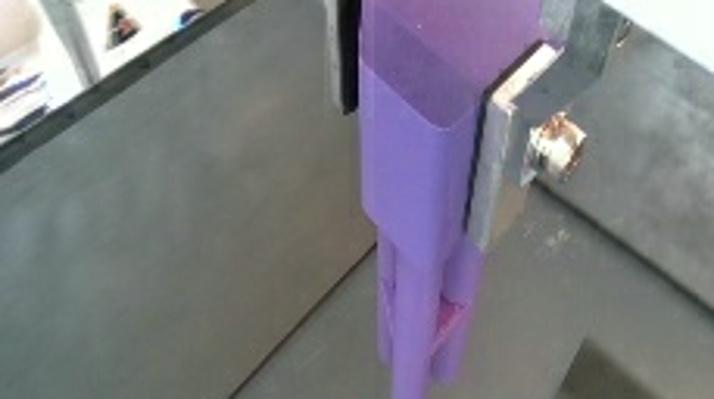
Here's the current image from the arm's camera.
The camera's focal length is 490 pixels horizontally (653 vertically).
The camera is 391mm above the table.
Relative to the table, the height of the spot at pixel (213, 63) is 154mm.
